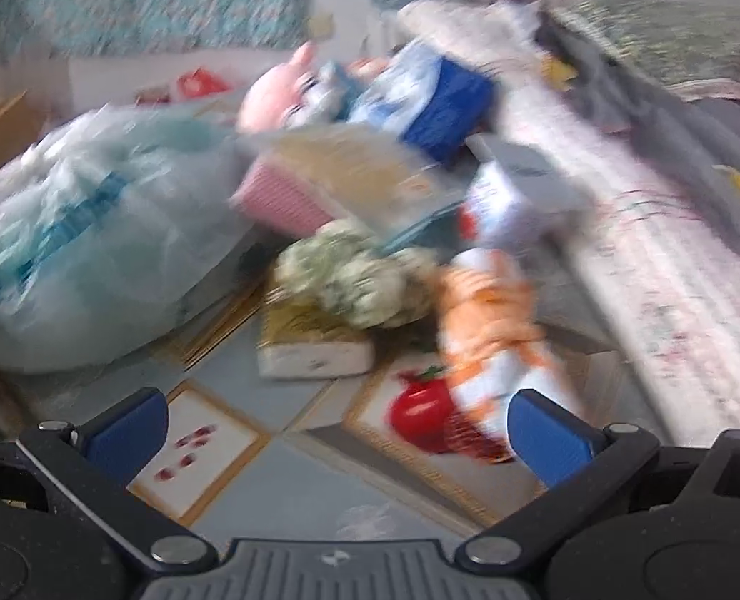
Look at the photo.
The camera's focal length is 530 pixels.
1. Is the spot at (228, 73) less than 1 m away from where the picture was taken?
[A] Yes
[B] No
[B]
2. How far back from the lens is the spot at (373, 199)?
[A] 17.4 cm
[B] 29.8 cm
[B]
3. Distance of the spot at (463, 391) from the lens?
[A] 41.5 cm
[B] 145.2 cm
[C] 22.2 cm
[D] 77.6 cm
[C]
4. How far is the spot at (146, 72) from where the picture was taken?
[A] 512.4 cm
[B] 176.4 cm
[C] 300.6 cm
[B]
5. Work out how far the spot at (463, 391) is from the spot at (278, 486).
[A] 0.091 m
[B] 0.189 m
[A]
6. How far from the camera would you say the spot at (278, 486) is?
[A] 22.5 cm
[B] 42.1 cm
[A]
